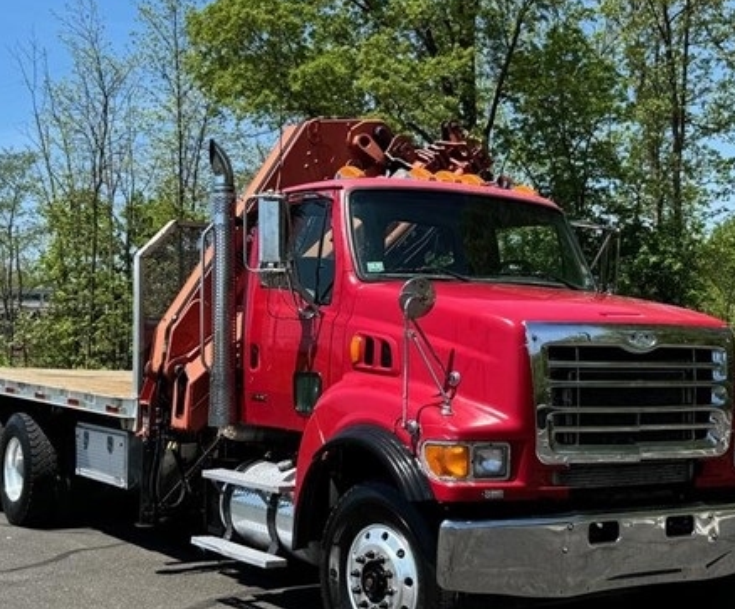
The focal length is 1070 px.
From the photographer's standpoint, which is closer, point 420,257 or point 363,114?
point 420,257

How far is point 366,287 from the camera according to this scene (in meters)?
5.95

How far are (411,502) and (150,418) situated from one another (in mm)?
3294

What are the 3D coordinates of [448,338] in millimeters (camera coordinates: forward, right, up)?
(5345, 405, -167)

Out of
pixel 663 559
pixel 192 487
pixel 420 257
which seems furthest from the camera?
pixel 192 487

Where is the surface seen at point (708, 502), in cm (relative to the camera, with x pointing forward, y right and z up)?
(566, 180, -104)

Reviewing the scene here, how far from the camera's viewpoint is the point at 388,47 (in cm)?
2565

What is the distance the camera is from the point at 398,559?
517 centimetres

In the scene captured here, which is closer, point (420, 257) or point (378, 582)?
point (378, 582)

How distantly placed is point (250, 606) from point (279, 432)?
1088 mm

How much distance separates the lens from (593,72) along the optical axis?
2622cm

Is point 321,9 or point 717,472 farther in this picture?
point 321,9

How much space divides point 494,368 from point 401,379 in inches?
22.8

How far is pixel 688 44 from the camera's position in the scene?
32631 millimetres

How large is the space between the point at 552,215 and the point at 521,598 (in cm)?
308

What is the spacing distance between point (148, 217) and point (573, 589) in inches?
972

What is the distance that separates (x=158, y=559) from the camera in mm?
8041

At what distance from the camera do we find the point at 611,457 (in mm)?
5235

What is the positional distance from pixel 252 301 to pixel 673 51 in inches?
1127

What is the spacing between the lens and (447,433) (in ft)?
16.4

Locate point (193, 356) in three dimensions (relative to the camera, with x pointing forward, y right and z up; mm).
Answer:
(7632, -1232, -369)

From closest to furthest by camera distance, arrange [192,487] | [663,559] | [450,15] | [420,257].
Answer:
[663,559], [420,257], [192,487], [450,15]

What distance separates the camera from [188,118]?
30048 mm
